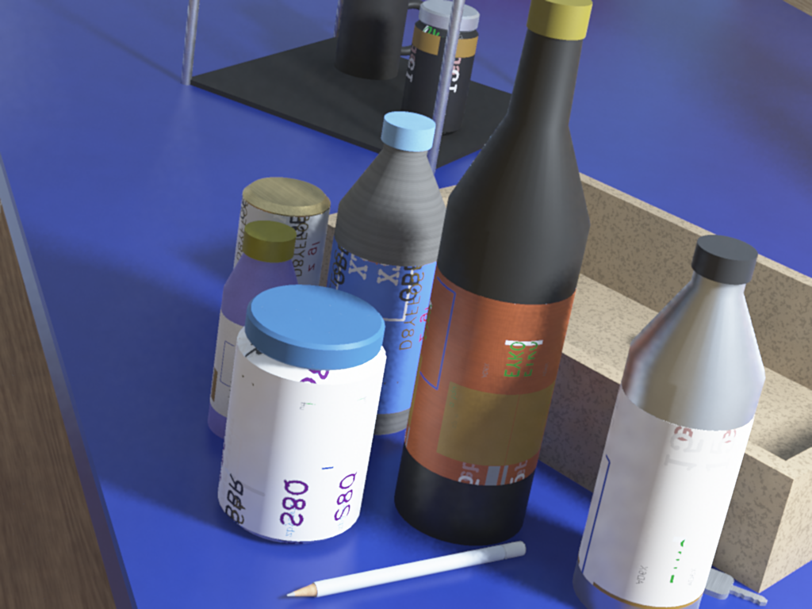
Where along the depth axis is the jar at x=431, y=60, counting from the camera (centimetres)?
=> Around 142.5 cm.
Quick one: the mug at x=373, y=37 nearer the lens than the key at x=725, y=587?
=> No.
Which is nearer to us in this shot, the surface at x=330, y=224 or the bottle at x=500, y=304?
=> The bottle at x=500, y=304, I think.
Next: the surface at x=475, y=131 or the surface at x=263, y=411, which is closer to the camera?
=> The surface at x=263, y=411 sits closer.
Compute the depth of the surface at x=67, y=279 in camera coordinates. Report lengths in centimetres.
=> Depth: 108.1 cm.
